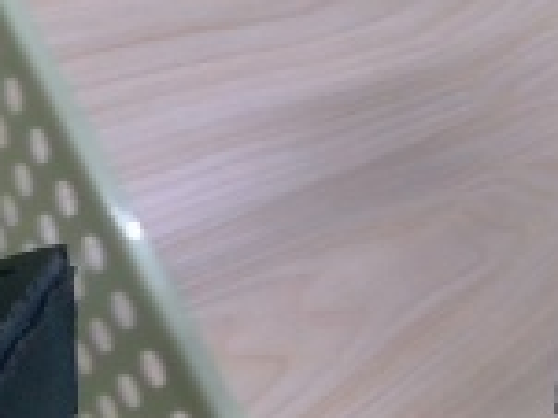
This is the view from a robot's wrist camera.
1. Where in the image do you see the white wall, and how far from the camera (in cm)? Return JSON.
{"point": null, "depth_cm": null}
2. basket wall visible? Return JSON.
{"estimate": true}
3. what is distance of the spot at 360,83 to the camera
(in cm) Return JSON.
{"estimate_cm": 36.2}
4. Does the spot at 349,46 fall at a range of less than 20 centimeters from the camera? Return JSON.
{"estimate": false}
